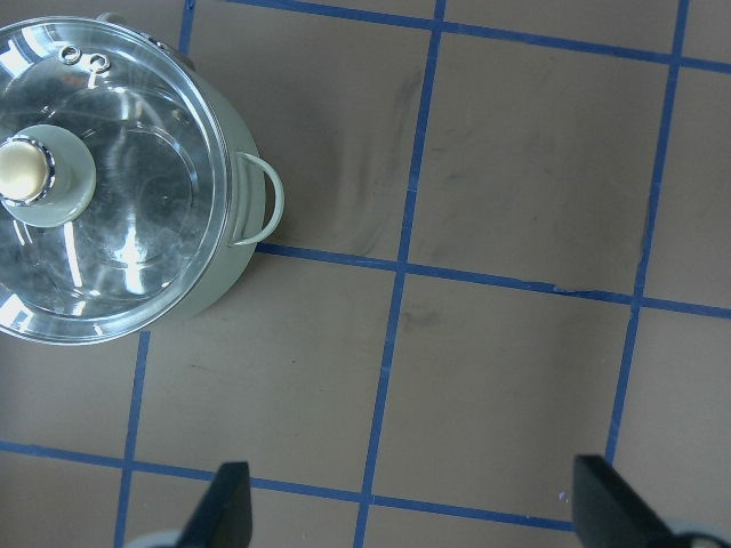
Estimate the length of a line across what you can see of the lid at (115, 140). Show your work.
Physical span ≈ 23.0 cm
Edge pixels: (115, 25), (115, 337)
Apparent span = 337 − 25 = 312 px
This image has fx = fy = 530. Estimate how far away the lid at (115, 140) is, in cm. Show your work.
Depth = focal length × physical span / apparent span = 530 × 23.0 / 312 = 39.1 cm
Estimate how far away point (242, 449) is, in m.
0.533
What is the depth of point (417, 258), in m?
0.523
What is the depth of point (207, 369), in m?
0.530
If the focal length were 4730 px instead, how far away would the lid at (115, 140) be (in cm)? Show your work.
Depth = focal length × physical span / apparent span = 4730 × 23.0 / 312 = 348.7 cm
